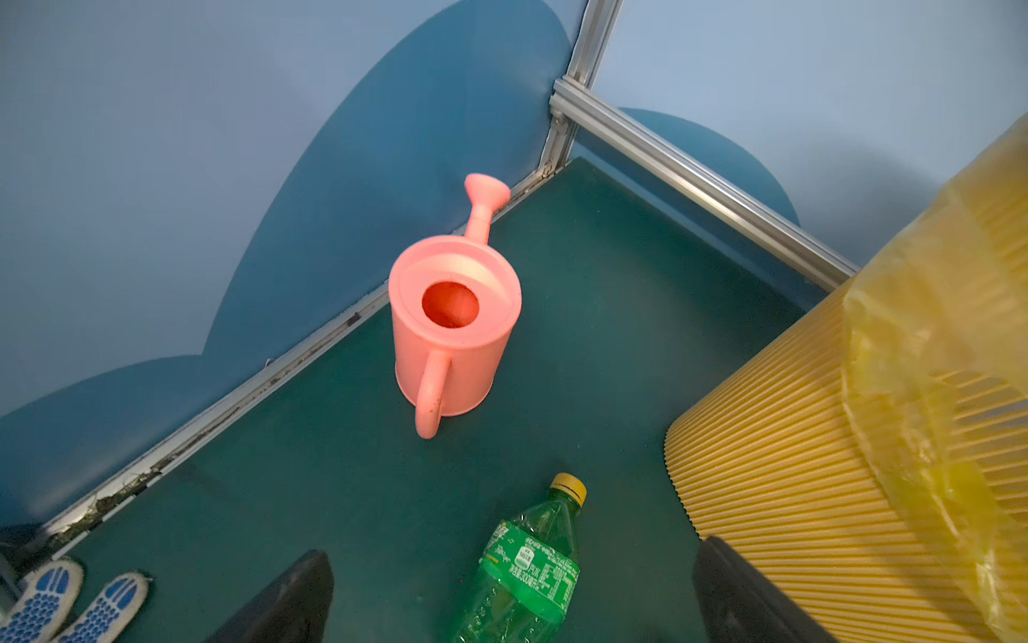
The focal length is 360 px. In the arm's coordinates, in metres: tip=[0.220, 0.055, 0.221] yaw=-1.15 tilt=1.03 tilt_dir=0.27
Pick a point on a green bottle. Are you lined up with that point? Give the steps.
Green bottle: pixel (529, 574)
Where the gripper would land if it went straight down: (436, 577)
Gap right in the picture ≈ 0.060 m
Gap up in the picture ≈ 0.001 m
Picture right, in the arm's axes = (cos(yaw), sin(yaw)) = (cos(-1.15), sin(-1.15)) = (0.408, -0.913)
Picture up, in the arm's axes = (-sin(yaw), cos(yaw)) = (0.913, 0.408)
Move = gap right × picture right + gap up × picture up = 0.060 × (0.408, -0.913) + 0.001 × (0.913, 0.408) = (0.025, -0.054) m
Target = tip + move = (0.220, 0.055) + (0.025, -0.054) = (0.245, 0.001) m
Length of the move = √(0.025² + (-0.054)²) = 0.060 m
Lined up (within 0.02 m)? 0.060 ≥ 0.02, so no
